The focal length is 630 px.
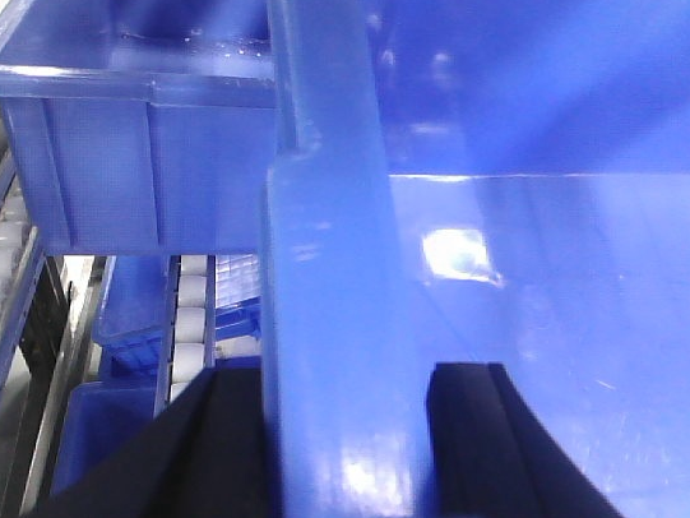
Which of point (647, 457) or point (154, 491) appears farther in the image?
point (647, 457)

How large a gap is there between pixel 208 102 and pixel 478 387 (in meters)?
0.332

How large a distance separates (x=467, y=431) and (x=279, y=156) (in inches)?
2.42

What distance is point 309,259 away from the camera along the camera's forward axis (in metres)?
0.105

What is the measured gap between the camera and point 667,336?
0.305 m

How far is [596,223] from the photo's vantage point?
327mm

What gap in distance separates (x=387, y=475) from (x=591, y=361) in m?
0.235

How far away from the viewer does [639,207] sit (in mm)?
335

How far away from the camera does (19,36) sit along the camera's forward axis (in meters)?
0.407

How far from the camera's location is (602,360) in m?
0.295

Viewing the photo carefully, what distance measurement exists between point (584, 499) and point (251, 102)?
350 mm

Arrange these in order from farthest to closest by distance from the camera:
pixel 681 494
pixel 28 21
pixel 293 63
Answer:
pixel 28 21
pixel 681 494
pixel 293 63

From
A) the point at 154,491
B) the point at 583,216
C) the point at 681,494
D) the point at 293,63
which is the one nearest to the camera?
the point at 154,491

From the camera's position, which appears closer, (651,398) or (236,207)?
(651,398)

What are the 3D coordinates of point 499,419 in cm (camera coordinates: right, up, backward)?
(2.2, -2.2, -9.1)

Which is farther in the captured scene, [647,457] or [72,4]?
[72,4]

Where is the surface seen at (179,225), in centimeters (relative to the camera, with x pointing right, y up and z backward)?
(-13.0, 2.6, -49.1)

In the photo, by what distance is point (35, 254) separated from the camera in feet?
1.854

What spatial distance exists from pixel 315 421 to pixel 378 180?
0.047 meters

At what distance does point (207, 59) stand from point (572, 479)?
29.00 inches

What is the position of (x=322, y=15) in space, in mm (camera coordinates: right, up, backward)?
(-6, 62, -157)

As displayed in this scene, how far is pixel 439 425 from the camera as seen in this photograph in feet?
0.300

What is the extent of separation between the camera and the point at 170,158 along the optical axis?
0.430m
